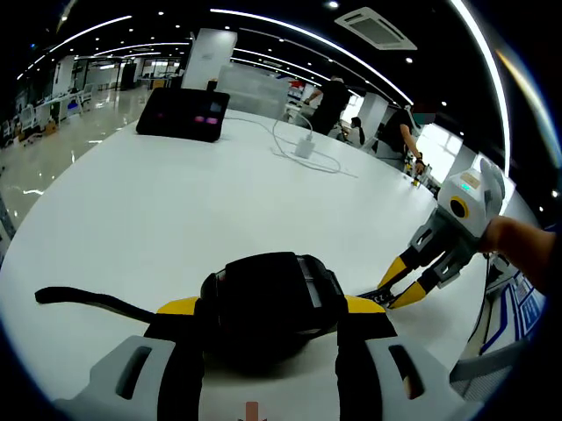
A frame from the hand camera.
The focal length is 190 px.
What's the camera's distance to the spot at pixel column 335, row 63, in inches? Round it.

164

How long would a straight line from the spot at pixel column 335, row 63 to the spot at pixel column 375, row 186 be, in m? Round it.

6.01

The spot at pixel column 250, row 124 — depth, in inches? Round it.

27

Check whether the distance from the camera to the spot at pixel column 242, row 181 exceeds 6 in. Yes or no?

Yes.

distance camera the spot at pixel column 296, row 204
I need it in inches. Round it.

12

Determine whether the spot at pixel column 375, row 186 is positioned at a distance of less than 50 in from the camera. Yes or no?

Yes.

